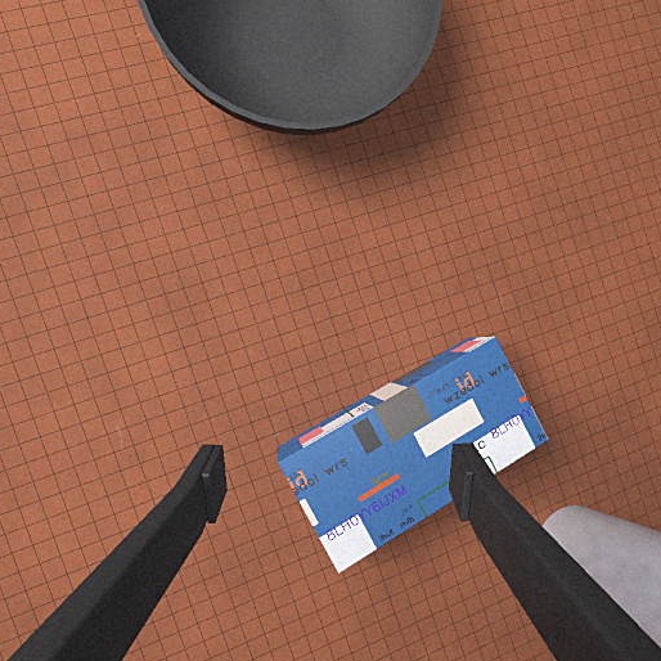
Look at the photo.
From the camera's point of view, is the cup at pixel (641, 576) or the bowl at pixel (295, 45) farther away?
The bowl
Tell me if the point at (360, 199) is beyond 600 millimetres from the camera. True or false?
False
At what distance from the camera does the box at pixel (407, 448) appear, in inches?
8.9 inches
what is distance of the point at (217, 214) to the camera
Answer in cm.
25.3 centimetres
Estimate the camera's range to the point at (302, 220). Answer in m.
0.259 metres
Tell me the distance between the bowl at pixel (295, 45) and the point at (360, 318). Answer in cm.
16.0 centimetres
